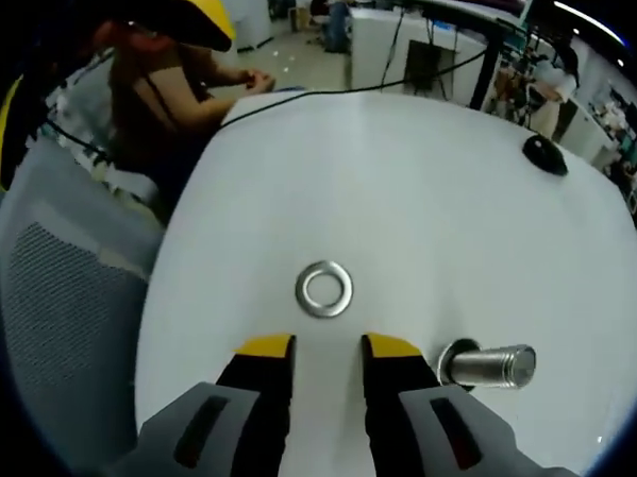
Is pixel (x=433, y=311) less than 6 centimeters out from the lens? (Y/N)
N
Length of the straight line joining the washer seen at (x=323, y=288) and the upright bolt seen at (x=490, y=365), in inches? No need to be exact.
4 inches
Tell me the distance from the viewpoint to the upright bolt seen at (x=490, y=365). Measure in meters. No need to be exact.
0.06 meters
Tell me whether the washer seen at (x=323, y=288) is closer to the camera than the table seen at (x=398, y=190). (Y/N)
Y
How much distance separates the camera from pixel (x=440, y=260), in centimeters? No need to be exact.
14 centimeters
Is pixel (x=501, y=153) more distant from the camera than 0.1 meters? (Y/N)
Y
